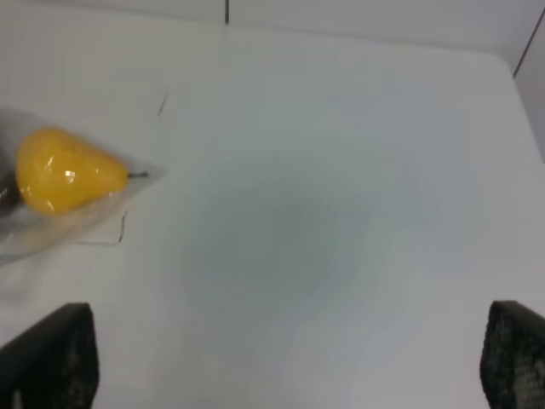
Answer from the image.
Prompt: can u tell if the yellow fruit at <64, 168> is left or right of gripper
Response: left

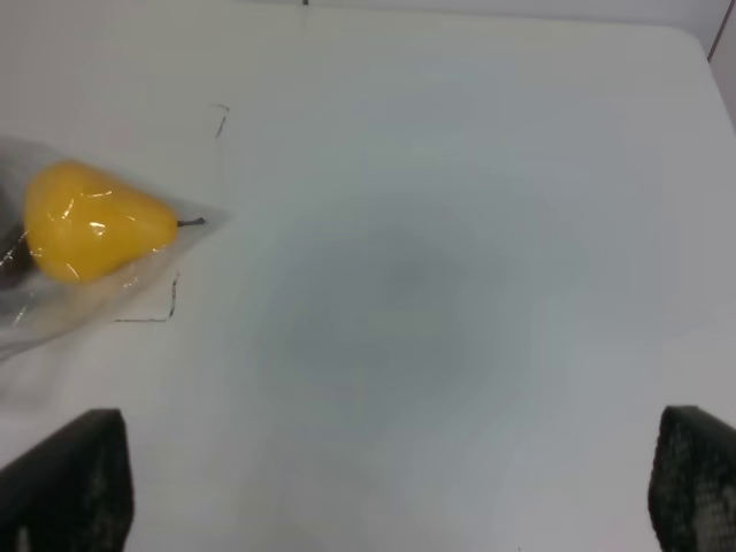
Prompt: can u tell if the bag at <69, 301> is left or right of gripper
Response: left

